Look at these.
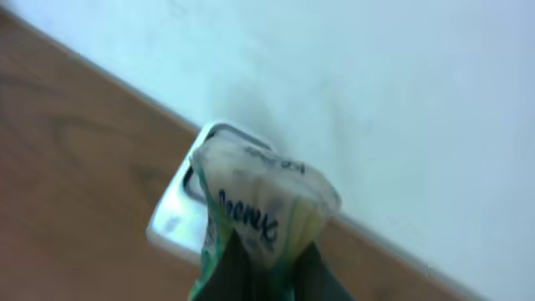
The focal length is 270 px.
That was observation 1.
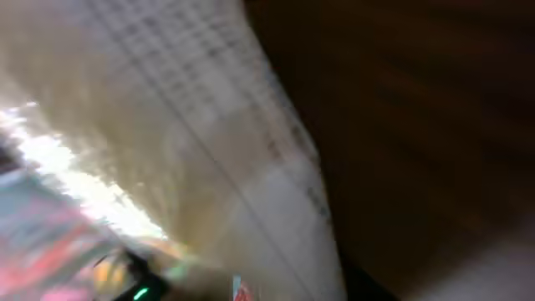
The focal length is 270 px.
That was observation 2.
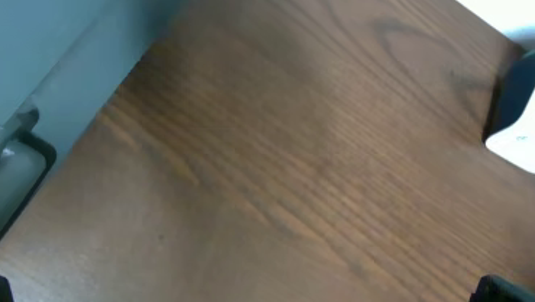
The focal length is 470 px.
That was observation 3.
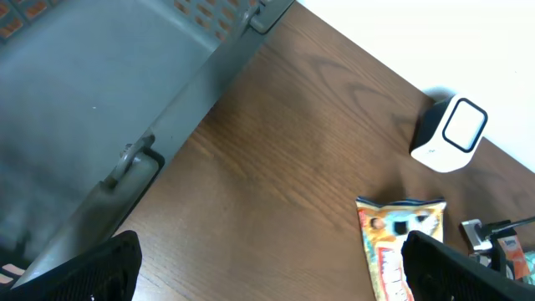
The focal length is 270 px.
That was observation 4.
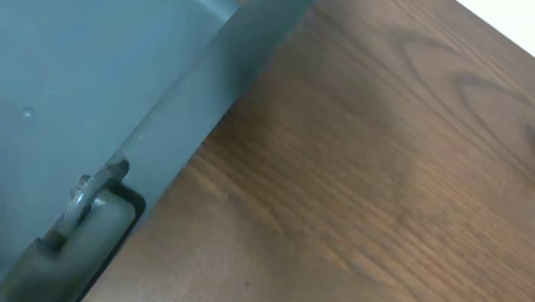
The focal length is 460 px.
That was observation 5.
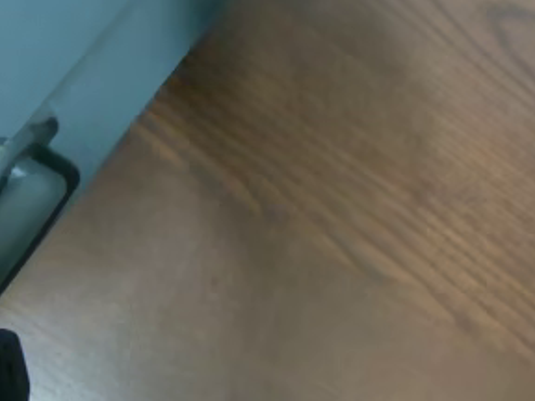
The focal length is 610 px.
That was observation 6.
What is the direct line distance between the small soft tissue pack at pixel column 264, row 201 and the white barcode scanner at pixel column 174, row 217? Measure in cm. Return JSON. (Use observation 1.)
{"estimate_cm": 19.9}
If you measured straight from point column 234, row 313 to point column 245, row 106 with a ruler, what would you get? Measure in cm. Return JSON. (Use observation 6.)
{"estimate_cm": 13.9}
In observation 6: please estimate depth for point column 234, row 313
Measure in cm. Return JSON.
{"estimate_cm": 39.7}
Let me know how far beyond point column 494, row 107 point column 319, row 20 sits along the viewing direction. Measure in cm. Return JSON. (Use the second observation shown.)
{"estimate_cm": 3.0}
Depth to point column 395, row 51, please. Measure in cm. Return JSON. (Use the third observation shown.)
{"estimate_cm": 52.3}
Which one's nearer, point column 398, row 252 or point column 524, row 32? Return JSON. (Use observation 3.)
{"estimate": "point column 398, row 252"}
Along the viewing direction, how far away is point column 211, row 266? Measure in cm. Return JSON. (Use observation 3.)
{"estimate_cm": 40.1}
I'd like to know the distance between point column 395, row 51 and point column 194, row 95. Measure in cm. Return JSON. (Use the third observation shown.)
{"estimate_cm": 23.4}
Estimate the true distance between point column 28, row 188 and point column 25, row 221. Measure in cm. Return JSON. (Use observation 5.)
{"estimate_cm": 2.6}
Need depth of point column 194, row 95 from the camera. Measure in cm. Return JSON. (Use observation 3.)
{"estimate_cm": 42.8}
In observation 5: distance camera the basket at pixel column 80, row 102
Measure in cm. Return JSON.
{"estimate_cm": 40.7}
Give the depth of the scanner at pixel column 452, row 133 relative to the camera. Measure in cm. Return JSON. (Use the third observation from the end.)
{"estimate_cm": 46.9}
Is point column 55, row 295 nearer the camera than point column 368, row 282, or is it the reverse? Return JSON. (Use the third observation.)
{"estimate": "point column 55, row 295"}
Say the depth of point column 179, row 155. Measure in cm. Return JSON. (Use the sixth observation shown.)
{"estimate_cm": 40.3}
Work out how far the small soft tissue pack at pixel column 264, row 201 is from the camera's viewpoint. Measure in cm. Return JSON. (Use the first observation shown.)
{"estimate_cm": 7.8}
